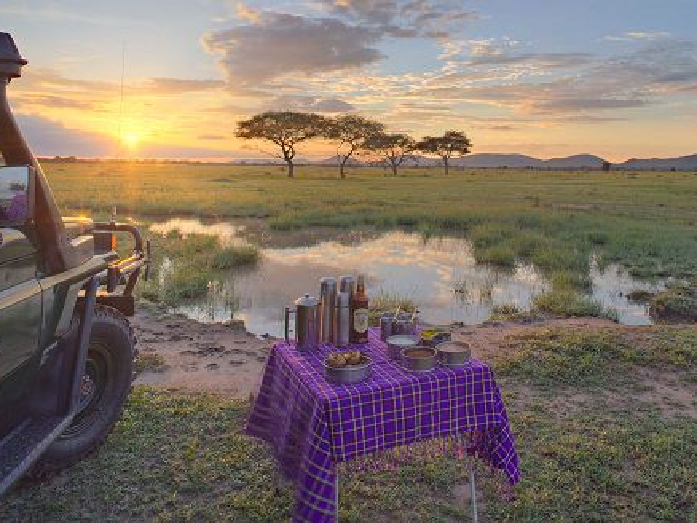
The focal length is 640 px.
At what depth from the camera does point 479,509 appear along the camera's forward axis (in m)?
3.89

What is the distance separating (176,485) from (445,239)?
596 inches

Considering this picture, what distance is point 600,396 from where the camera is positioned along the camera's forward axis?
5740 mm

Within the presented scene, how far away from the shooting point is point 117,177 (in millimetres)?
55847

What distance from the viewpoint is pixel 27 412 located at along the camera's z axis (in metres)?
3.87

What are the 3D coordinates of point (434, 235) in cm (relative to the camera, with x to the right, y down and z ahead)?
(272, -82, 1964)

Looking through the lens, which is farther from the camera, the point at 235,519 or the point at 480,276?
the point at 480,276

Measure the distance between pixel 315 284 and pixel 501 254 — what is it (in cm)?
516

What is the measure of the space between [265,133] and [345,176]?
399 inches

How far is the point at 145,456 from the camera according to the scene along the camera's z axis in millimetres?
4696

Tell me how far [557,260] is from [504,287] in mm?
2802

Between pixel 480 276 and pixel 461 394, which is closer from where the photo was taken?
pixel 461 394

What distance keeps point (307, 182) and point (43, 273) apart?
1958 inches

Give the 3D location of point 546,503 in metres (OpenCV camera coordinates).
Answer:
(1.26, 1.53, 3.91)

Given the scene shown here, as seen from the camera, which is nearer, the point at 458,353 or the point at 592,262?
the point at 458,353

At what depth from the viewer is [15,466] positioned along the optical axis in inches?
130

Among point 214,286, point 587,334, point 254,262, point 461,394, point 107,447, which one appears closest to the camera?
point 461,394

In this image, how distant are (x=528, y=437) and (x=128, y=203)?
2626 cm

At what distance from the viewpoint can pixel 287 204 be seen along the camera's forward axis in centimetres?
2868

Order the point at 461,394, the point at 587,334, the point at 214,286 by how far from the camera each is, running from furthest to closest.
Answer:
1. the point at 214,286
2. the point at 587,334
3. the point at 461,394

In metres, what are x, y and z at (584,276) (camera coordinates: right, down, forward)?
(4.87, 0.31, 12.62)

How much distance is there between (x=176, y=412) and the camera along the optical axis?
5.51 m

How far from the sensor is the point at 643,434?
484cm
